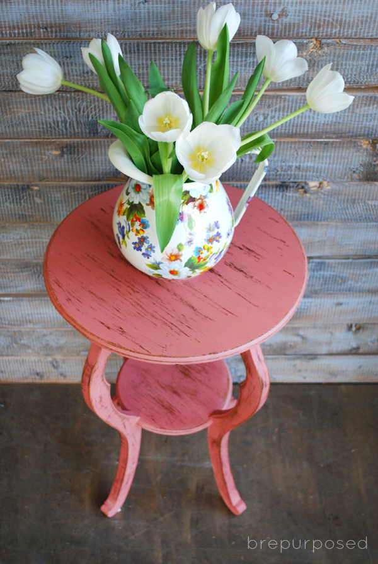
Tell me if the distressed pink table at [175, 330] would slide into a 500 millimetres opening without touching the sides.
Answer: Yes.
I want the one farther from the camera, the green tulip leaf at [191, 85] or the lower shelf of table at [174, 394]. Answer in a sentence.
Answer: Of the green tulip leaf at [191, 85] and the lower shelf of table at [174, 394], the camera is farther from the lower shelf of table.
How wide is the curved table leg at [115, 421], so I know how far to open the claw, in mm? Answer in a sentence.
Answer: A gripper closing on the curved table leg at [115, 421] needs an opening of about 59 millimetres.
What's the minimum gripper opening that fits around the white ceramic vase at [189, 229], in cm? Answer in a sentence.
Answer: From the image, the width of the white ceramic vase at [189, 229] is estimated at 18.9 centimetres.
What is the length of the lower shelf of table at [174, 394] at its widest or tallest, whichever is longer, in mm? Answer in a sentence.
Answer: Along its longest axis, the lower shelf of table at [174, 394] measures 240 millimetres.
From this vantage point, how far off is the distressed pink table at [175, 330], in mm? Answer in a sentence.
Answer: The estimated depth of the distressed pink table at [175, 330] from the camera is 1156 millimetres.
